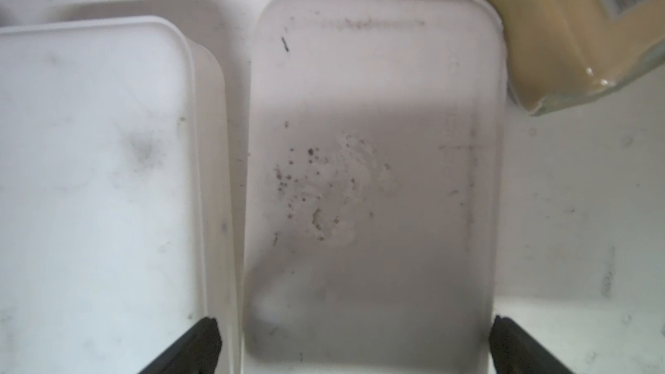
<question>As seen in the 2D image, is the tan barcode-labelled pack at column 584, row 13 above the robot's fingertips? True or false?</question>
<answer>true</answer>
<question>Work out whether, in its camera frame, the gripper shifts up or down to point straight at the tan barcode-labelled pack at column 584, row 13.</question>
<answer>up</answer>
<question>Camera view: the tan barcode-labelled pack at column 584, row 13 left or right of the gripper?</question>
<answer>right</answer>
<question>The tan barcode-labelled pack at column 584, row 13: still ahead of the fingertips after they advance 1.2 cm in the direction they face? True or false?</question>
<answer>true</answer>
